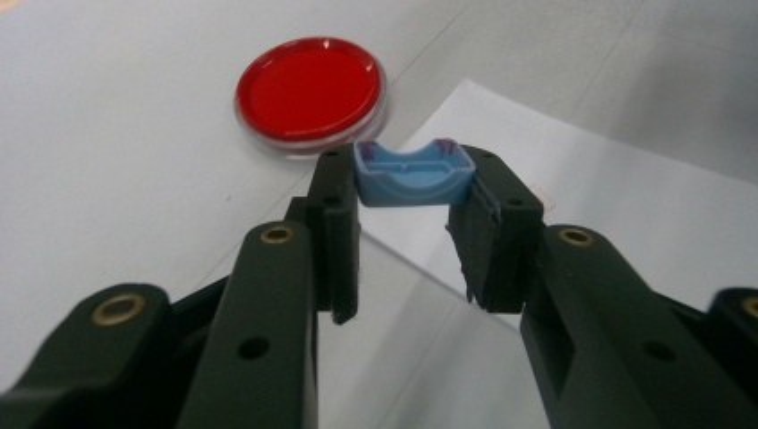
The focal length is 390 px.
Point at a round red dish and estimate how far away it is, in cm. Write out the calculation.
Position in the image: (311, 84)
Opposite edges: (236, 93), (381, 93)
Size in the image = 381 − 236 = 145 px
True size ≈ 7.5 cm
Depth = focal length × true size ÷ size in the image = 390 × 7.5 ÷ 145 = 20.2 cm
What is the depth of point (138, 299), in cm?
5.8
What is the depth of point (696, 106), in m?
0.19
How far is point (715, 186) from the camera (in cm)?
16.8
